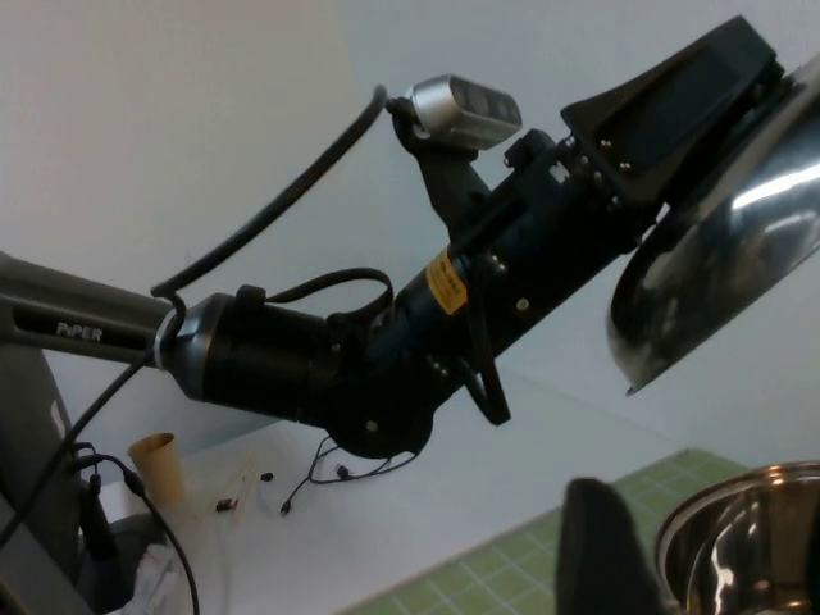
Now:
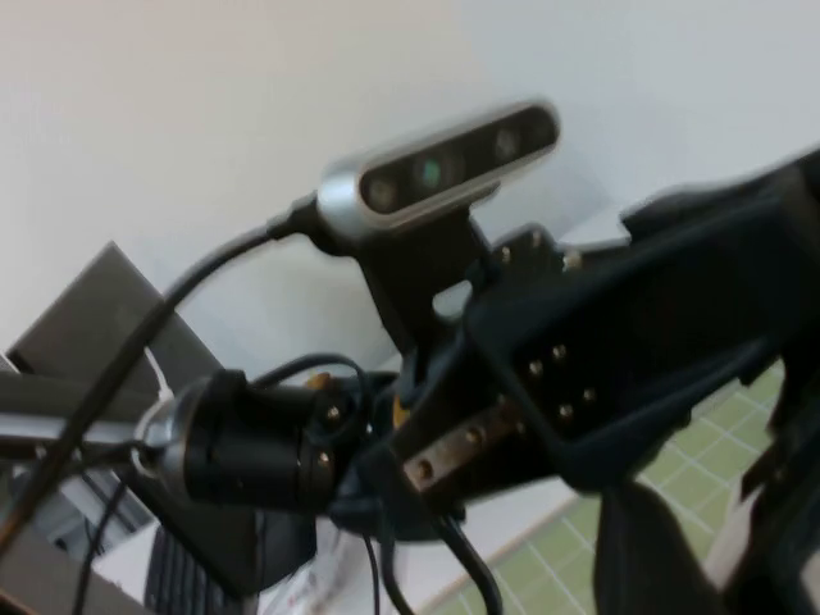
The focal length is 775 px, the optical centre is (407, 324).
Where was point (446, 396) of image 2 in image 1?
moved
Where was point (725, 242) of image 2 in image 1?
moved
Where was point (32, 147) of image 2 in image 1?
out of view
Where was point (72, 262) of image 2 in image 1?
out of view
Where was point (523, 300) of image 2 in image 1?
moved
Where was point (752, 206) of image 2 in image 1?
moved
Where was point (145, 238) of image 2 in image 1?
[50, 236]
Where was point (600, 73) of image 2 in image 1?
hidden
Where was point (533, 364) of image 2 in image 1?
moved
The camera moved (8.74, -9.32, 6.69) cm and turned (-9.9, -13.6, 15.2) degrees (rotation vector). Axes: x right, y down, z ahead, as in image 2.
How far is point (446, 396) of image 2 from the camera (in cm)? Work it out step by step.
Match in image 1: it moved, so can't triangulate
Estimated depth: about 18.0 cm
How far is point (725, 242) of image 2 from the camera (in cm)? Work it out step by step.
Match in image 1: it moved, so can't triangulate
Estimated depth: about 14.6 cm
